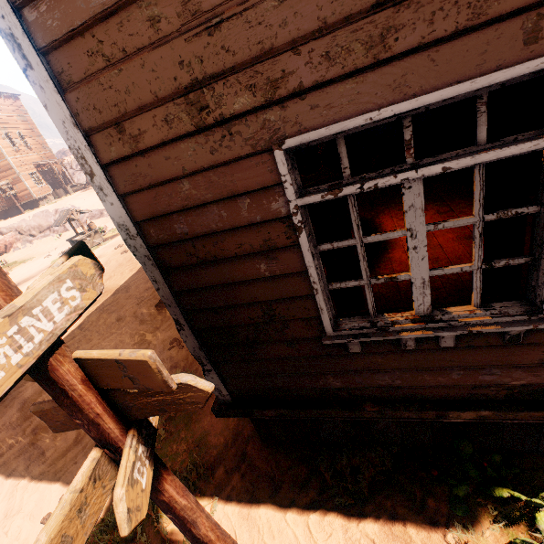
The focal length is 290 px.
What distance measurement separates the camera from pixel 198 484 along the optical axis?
3476mm

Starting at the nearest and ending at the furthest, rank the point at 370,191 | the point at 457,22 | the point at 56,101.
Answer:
1. the point at 457,22
2. the point at 56,101
3. the point at 370,191

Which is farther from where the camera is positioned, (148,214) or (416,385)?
(416,385)

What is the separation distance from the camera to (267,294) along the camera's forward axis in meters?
2.27

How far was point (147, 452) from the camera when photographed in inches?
71.8

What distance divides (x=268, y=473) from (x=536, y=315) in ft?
9.93

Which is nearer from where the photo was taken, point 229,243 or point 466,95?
point 466,95

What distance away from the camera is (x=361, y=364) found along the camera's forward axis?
2482 mm

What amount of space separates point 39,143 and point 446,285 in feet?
143

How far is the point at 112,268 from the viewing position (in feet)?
39.5

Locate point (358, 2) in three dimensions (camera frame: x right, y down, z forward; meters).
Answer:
(0.38, -1.19, 1.28)

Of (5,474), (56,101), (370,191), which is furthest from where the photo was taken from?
(370,191)

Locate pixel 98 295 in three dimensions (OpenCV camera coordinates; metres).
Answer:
(-1.07, 0.14, 1.77)

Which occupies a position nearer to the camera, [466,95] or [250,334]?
[466,95]

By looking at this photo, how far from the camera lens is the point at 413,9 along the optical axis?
1274mm

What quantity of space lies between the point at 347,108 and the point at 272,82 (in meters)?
0.42

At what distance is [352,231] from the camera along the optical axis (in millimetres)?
5828

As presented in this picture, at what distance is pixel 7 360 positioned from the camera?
1203 mm

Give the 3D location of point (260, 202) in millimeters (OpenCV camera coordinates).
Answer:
(-78, -451, 1886)

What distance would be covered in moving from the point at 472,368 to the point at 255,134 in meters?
2.32

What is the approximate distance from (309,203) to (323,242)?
38 cm

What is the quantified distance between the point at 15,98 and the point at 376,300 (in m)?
44.5

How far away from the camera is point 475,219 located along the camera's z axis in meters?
1.74
